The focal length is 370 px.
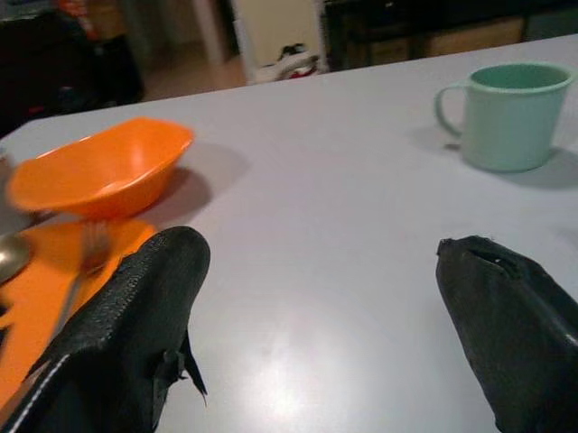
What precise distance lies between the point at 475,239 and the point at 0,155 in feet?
1.522

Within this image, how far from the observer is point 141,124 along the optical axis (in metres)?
0.456

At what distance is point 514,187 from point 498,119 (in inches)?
2.41

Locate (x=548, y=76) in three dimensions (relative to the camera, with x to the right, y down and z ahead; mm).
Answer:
(235, -128, 335)

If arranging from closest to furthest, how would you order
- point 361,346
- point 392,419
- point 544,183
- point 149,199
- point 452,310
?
point 452,310
point 392,419
point 361,346
point 544,183
point 149,199

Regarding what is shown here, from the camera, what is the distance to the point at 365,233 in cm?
30.8

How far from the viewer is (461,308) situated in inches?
3.48

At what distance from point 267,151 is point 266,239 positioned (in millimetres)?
172

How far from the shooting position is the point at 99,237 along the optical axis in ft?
1.130

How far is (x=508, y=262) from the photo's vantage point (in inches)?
2.97

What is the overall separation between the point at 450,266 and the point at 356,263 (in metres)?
0.188

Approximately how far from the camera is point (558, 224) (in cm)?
27.7

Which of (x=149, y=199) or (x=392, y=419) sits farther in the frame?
(x=149, y=199)

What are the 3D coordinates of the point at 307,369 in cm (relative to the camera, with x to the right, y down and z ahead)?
(0.9, 9.1, 21.7)

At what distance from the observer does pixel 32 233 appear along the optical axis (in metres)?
0.374

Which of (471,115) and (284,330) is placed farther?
(471,115)

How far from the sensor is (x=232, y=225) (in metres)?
0.351

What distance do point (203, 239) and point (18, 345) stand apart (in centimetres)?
25.5

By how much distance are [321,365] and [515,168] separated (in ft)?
0.851

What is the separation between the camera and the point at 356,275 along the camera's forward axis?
0.887 feet

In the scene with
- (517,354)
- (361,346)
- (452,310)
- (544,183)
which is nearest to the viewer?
(517,354)

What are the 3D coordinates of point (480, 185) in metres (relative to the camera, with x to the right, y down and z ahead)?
(0.172, -0.028, 0.334)

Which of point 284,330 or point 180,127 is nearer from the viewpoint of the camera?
point 284,330
